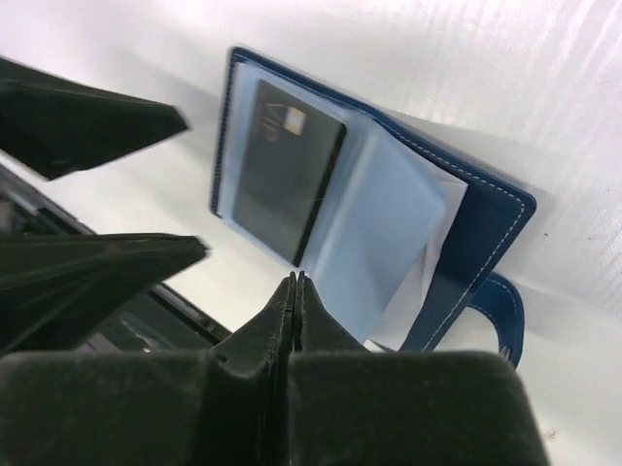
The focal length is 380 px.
how far is the spot at (251, 36) from the spot at (489, 109) in real life
A: 11.6cm
B: 7.3cm
Answer: A
the depth at the spot at (542, 153)?
A: 2.0cm
B: 7.2cm
C: 13.7cm
D: 3.8cm
Answer: C
Please tell me the depth of the spot at (489, 109) as seen from the camera.
A: 25.5cm
B: 7.8cm
C: 14.1cm
D: 46.4cm
Answer: C
The spot at (297, 321) from the spot at (499, 275), distance?
A: 5.2cm
B: 2.5cm
C: 10.7cm
D: 22.3cm
Answer: C
